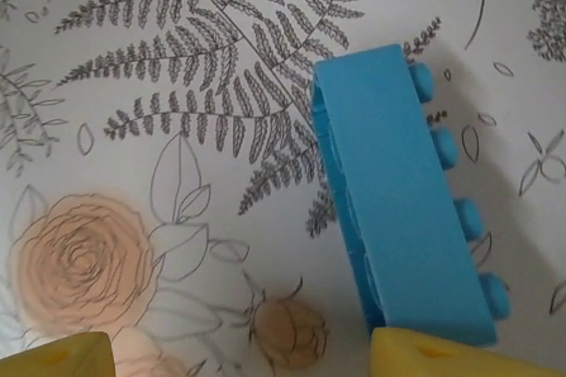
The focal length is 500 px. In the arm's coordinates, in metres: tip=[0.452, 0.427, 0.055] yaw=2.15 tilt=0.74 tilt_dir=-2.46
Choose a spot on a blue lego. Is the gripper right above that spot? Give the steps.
Blue lego: at (403, 197)
Spot straight below the gripper: (252, 344)
Gap right in the image: about 0.033 m
Gap up in the image: about 0.029 m
Image right, in the arm's axes = (cos(yaw), sin(yaw)) = (cos(2.15), sin(2.15)) = (-0.547, 0.837)
Image up, in the arm's axes = (-sin(yaw), cos(yaw)) = (-0.837, -0.547)
Move = gap right * image right + gap up * image up = 0.033 * (-0.547, 0.837) + 0.029 * (-0.837, -0.547) = (-0.042, 0.012) m
New position = tip + move = (0.452, 0.427) + (-0.042, 0.012) = (0.410, 0.439) m
Distance to move = sqrt((-0.042)^2 + 0.012^2) = 0.044 m
Lined up (within 0.02 m)? 0.044 >= 0.02, so no
